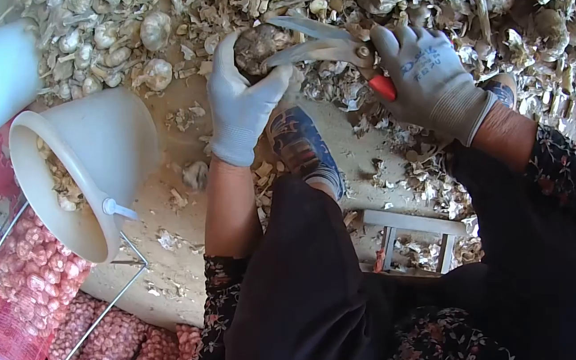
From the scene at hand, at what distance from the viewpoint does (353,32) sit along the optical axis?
35.6 cm

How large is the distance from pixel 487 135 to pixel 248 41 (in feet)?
0.822

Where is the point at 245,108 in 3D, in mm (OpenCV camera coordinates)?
(-42, -71, 264)

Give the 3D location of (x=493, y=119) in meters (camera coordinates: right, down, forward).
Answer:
(0.190, -0.061, 0.198)

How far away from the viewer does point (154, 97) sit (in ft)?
1.642

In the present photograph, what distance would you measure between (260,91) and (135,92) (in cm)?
40.2

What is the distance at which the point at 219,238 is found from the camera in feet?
1.017

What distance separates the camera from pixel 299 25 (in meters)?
0.249

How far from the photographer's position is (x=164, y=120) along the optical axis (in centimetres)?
53.3

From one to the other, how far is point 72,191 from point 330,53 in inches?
19.02

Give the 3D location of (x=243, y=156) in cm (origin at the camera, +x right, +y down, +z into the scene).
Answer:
(-4.9, -2.6, 29.6)

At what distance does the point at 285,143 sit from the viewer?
47.7cm

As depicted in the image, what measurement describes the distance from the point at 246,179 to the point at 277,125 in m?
0.187

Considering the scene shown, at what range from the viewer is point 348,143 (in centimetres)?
50.0

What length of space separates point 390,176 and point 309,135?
0.620ft

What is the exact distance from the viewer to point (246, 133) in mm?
280

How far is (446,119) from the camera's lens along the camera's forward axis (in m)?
0.225
